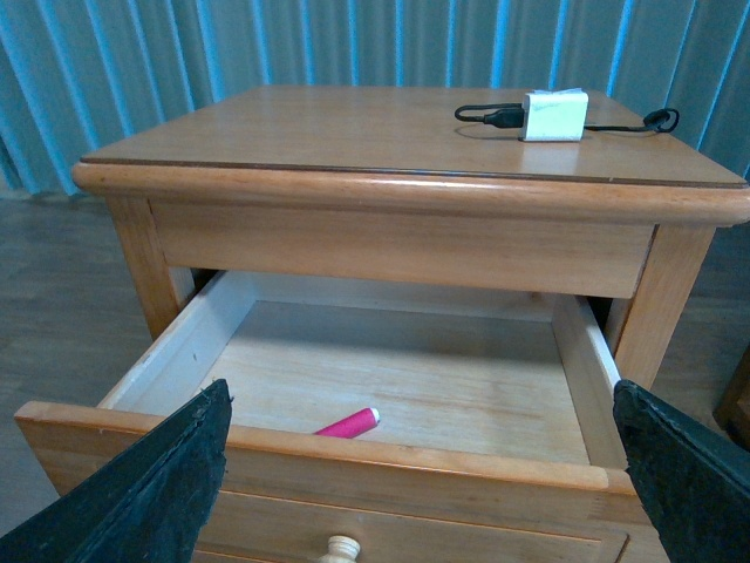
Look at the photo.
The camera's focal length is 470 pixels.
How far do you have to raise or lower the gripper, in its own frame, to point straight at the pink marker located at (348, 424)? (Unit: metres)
0.21 metres down

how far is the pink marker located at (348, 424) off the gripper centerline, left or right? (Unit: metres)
0.03 metres left

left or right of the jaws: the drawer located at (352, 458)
left

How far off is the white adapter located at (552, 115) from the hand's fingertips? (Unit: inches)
about 13 inches

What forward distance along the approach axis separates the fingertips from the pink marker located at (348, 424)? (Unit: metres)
about 0.19 metres

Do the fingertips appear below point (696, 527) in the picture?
no

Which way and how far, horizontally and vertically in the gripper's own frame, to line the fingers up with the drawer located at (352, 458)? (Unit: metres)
0.02 metres left, 0.12 metres down

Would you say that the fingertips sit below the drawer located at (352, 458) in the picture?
no

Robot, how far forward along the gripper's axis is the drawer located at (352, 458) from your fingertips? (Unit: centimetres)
about 8 centimetres

